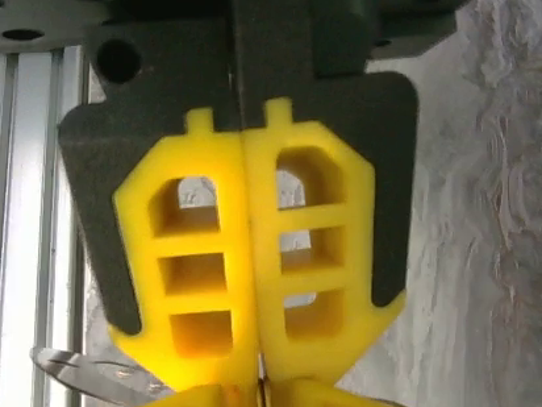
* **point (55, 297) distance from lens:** 30cm.
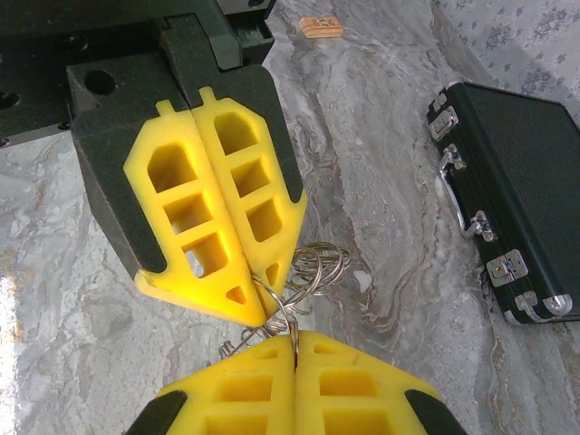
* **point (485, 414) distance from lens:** 31cm.
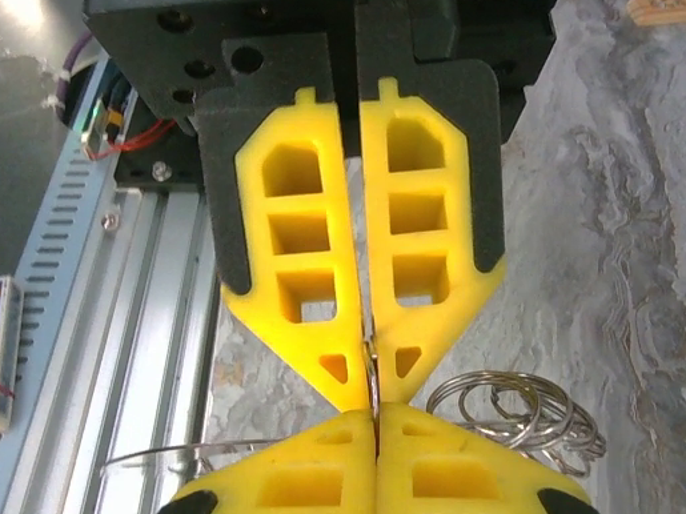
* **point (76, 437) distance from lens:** 30cm.
